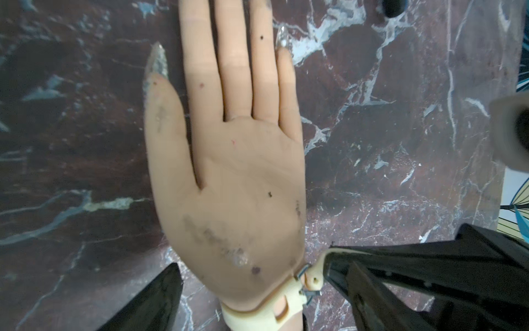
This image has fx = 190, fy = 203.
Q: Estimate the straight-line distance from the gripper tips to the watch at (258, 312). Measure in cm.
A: 1.9
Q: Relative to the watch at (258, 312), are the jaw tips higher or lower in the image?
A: higher
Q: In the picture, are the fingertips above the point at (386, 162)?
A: no
